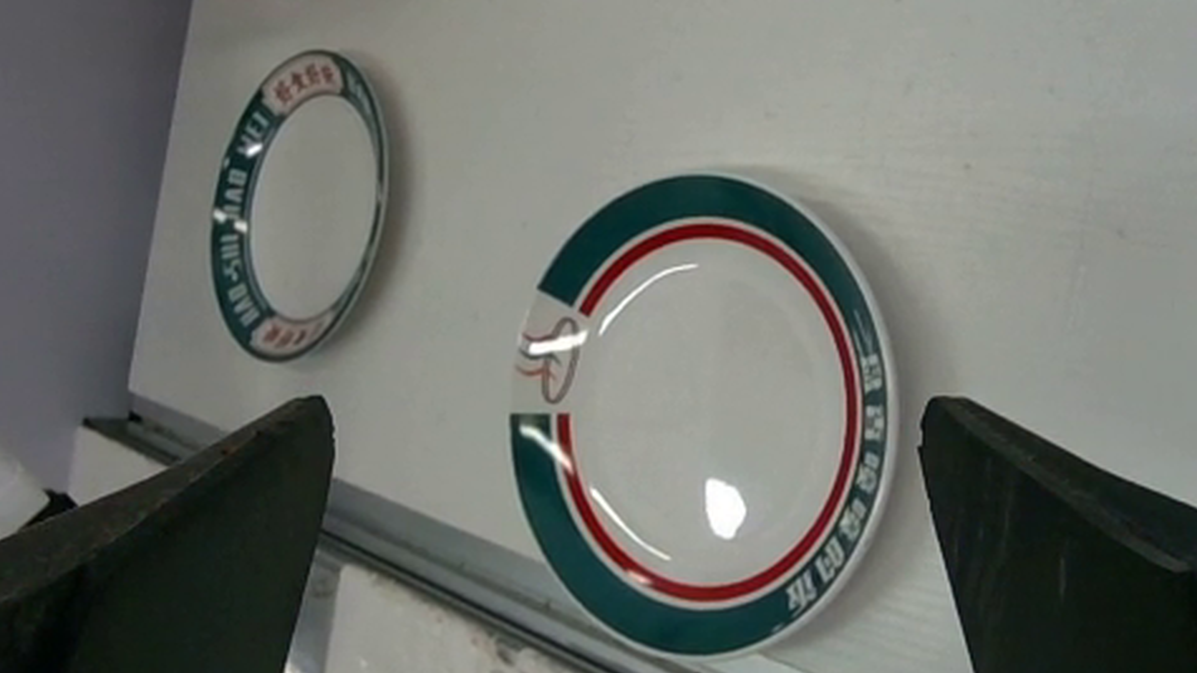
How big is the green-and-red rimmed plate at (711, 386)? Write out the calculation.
Real size ≈ 19.1 cm
Edge pixels: (703, 175), (703, 656)
Size in pixels = 656 - 175 = 481 px
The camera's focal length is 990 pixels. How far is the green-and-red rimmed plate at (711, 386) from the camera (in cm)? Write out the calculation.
Depth = focal length × real size / size in pixels = 990 × 19.1 / 481 = 39.3 cm
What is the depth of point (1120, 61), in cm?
32.9
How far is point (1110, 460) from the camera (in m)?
0.316
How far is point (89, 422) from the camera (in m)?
0.813
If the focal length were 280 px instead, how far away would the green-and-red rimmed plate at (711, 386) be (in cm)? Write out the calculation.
Depth = focal length × real size / size in pixels = 280 × 19.1 / 481 = 11.1 cm
